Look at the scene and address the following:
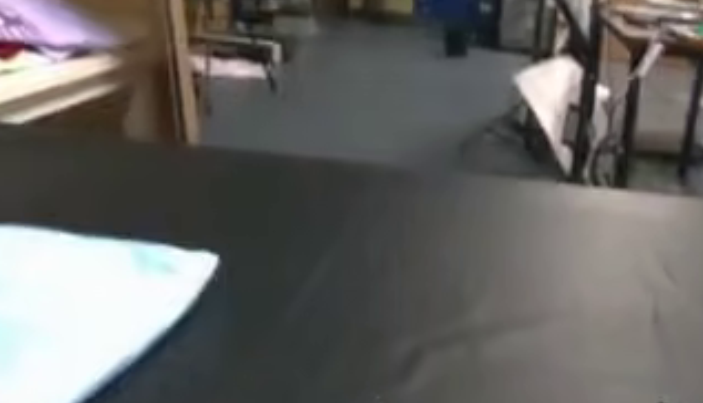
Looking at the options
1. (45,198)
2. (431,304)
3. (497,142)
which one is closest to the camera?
(431,304)

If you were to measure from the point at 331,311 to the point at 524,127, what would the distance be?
3.464m

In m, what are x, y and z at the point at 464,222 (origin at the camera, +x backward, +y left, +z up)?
(-0.621, -0.098, -0.018)

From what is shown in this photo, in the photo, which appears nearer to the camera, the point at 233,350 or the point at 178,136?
the point at 233,350

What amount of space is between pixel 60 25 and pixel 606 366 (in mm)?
1048

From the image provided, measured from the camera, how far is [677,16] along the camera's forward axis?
2625 millimetres

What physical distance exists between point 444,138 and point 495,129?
1.081ft

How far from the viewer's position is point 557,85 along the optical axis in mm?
3378

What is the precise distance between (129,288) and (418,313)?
0.178 meters

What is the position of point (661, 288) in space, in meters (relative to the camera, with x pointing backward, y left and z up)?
(-0.504, -0.228, -0.064)

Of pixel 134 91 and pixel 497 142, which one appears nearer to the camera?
pixel 134 91

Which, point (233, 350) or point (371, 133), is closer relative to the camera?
point (233, 350)

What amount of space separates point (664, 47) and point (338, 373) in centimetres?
195.3

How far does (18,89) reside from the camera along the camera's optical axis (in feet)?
3.542

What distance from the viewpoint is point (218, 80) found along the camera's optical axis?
185.89 inches

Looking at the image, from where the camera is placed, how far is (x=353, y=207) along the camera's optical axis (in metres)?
0.654

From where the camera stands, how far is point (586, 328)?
45.8 centimetres

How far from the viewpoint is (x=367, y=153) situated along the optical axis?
3.497m

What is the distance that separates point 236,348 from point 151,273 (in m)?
0.084

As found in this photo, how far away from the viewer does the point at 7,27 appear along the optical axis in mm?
1125

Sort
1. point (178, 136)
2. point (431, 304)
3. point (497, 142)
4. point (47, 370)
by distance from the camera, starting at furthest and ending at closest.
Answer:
point (497, 142)
point (178, 136)
point (431, 304)
point (47, 370)

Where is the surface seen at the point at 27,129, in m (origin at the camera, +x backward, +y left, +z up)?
(-0.844, 0.332, 0.073)

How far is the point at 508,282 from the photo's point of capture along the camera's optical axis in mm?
519
